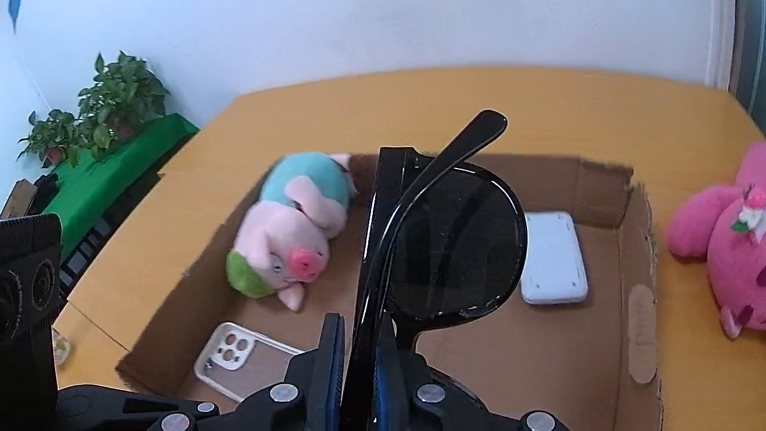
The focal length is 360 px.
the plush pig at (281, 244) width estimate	0.09 meters
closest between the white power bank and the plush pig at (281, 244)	The white power bank
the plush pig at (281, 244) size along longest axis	0.17 meters
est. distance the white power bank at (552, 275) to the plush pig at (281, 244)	0.26 meters
